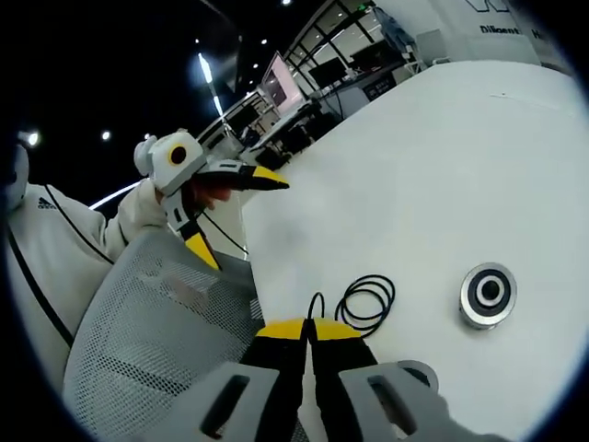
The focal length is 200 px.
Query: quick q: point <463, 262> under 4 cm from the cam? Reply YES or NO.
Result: NO
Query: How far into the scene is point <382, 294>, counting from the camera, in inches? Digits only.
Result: 5.5
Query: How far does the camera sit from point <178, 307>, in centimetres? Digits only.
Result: 18.3
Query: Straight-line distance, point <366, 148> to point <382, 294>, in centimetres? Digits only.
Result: 27.9
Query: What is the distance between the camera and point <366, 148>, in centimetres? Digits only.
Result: 32.9
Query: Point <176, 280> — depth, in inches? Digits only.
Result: 8.3
